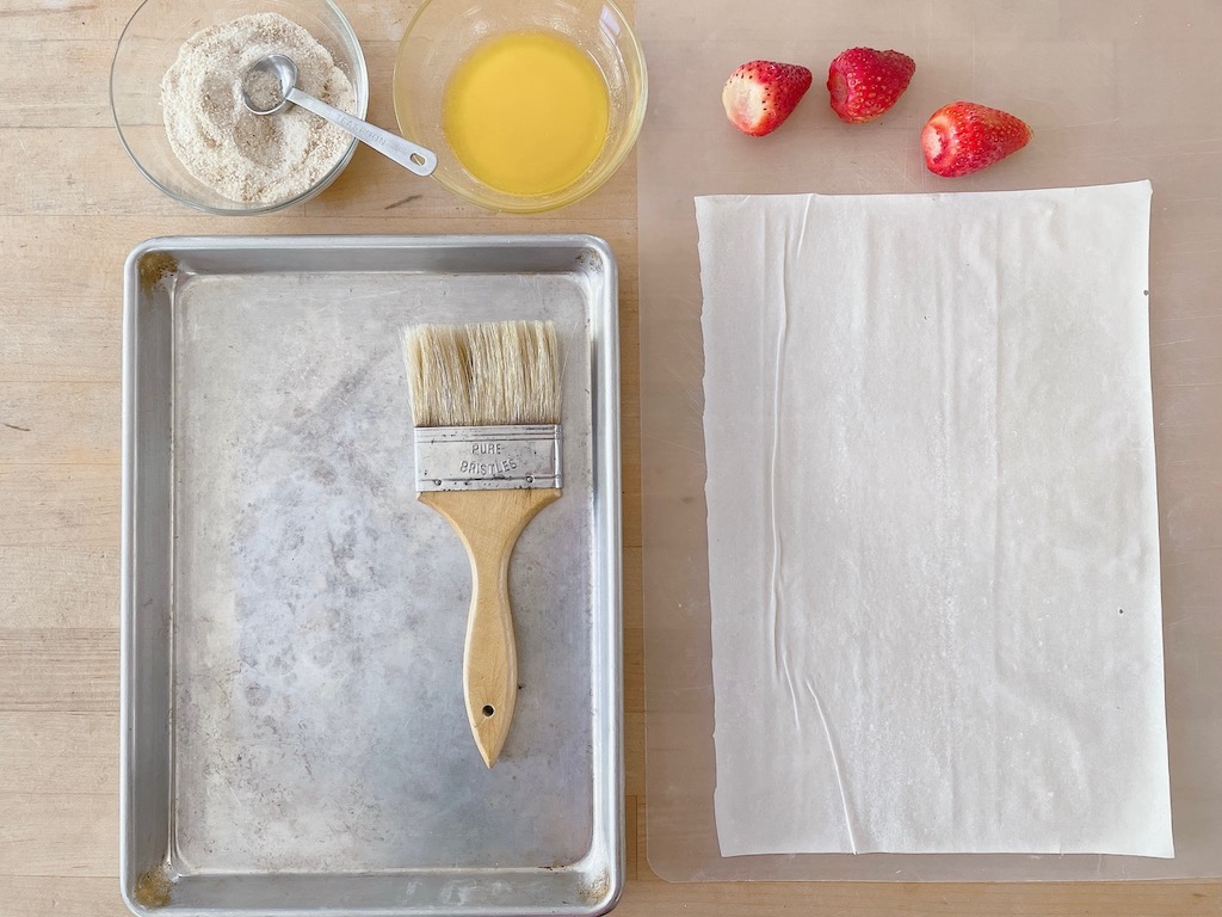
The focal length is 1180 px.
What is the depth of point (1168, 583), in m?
0.60
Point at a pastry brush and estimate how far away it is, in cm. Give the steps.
Position in the image: (488, 475)
Edges: (485, 325), (492, 765)
Size in the image = √((492 - 485)² + (765 - 325)²) = 440 px
Actual size ≈ 21.2 cm
Distance = focal length · actual size / size in the image = 1180 · 21.2 / 440 = 56.9 cm
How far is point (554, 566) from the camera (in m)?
0.59
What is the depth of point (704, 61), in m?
0.61
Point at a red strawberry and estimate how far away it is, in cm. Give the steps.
Position in the image: (969, 139)
Edges: (921, 147), (1029, 128)
Size in the image = √((1029 - 921)² + (147 - 128)²) = 110 px
Actual size ≈ 5.5 cm
Distance = focal length · actual size / size in the image = 1180 · 5.5 / 110 = 59.0 cm
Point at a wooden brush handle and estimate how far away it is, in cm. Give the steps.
Position in the image: (491, 602)
Edges: (488, 492), (491, 765)
Size in the image = √((491 - 488)² + (765 - 492)²) = 273 px
Actual size ≈ 13.2 cm
Distance = focal length · actual size / size in the image = 1180 · 13.2 / 273 = 57.1 cm
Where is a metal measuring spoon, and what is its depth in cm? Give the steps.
Position in the image: (329, 112)
Edges: (247, 71), (436, 166)
Size in the image = √((436 - 247)² + (166 - 71)²) = 212 px
Actual size ≈ 10.1 cm
Distance = focal length · actual size / size in the image = 1180 · 10.1 / 212 = 56.2 cm
